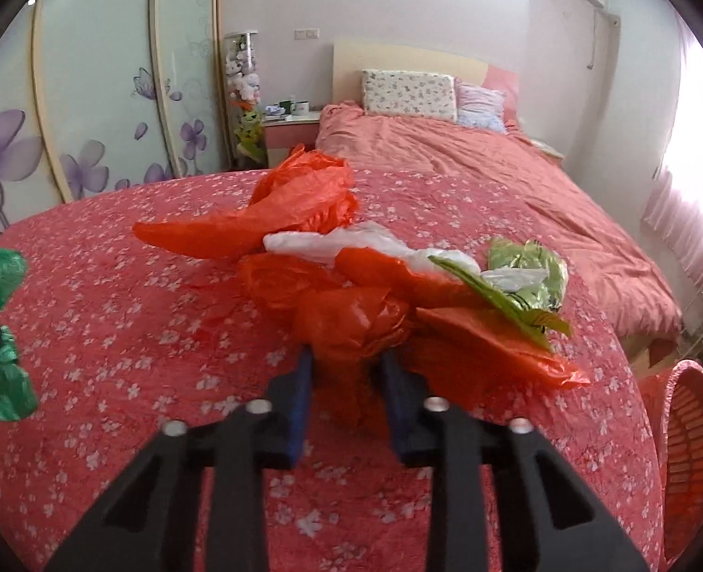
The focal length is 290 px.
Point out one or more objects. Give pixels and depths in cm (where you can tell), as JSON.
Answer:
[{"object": "bedside table", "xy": [290, 125], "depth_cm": 165.1}, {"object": "orange plastic basket", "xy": [692, 444]}, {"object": "orange plastic bag", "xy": [354, 324], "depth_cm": 11.0}, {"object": "pink duvet", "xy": [488, 167], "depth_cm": 114.1}, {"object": "white bag", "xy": [350, 240]}]

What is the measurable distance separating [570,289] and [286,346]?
243mm

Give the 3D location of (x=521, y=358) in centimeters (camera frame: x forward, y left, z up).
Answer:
(10.3, -7.2, -3.1)

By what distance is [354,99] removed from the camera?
175.1cm

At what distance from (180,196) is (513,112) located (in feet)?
8.19

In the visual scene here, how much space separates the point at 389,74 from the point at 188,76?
1339 millimetres

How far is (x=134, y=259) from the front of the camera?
0.21 m

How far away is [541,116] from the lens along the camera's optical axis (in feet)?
5.98

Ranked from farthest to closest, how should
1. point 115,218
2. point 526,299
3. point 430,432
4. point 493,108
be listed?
1. point 493,108
2. point 115,218
3. point 526,299
4. point 430,432

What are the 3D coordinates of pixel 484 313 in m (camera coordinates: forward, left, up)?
(0.117, -0.059, -0.013)

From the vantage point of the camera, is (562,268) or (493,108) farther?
(493,108)

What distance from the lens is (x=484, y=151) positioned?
1.31 m

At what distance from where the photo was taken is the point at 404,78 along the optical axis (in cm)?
155.6

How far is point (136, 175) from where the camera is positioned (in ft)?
3.34

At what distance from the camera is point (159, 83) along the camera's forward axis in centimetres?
94.3

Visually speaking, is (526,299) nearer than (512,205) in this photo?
Yes

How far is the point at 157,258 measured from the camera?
0.690 ft

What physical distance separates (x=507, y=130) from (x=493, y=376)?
2.27m
